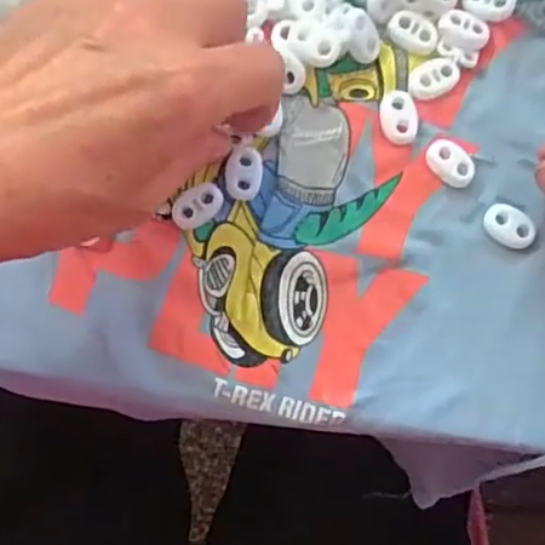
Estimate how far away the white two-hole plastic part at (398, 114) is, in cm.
30.0
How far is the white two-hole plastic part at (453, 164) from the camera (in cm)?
29.9
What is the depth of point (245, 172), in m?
0.293
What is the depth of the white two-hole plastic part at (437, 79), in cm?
30.2
